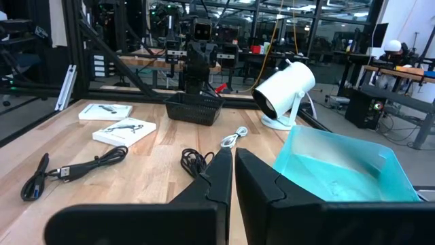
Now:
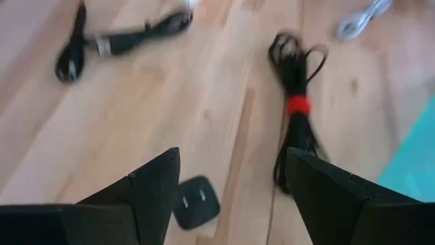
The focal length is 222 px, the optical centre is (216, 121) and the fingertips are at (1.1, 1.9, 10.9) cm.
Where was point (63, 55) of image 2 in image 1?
[30, 182]
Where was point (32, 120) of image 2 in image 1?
out of view
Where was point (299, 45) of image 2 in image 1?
[198, 154]
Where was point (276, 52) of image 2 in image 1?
[184, 160]
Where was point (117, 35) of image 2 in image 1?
[74, 165]
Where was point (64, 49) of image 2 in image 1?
[31, 179]
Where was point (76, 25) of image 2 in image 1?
[40, 167]
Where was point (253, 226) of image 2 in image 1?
out of view
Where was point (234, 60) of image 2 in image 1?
[158, 170]
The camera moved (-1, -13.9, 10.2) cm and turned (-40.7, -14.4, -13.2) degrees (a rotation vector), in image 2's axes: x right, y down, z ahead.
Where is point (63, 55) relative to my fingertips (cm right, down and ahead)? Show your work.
Same point in image 1: (30, 182)
Lens distortion: small
With the camera's turn undone = (30, 182) rotated by (40.7, 14.4, 13.2) degrees = (104, -19)
Disparity in y = -19 - 55 = -74 px
Pixels from centre = -19 - 121 = -140 px
Depth = (focal length * move down - pixels from centre * move ahead) / disparity = (222 * (-13.9) - (-140) * 10.2) / (-74) = (-3085.8 - (-1428)) / (-74) = -1657.8 / (-74) = 22.4 cm
Right of the camera ~ -15.7 cm
Down from the camera ~ -6.8 cm
From the fingertips = (right, down, depth) - fingertips = (-15.7, -6.8, 22.4) - (1.1, 1.9, 10.9) = (-16.8, -8.7, 11.5) cm
Between the fingers? no
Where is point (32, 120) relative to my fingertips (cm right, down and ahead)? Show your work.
Same point in image 1: out of view, so can't triangulate
Depth ~ 21.3 cm
Right of the camera ~ -17.9 cm
Down from the camera ~ -0.1 cm
From the fingertips = (right, down, depth) - fingertips = (-17.9, -0.1, 21.3) - (1.1, 1.9, 10.9) = (-19.0, -2.0, 10.4) cm
Between the fingers? no
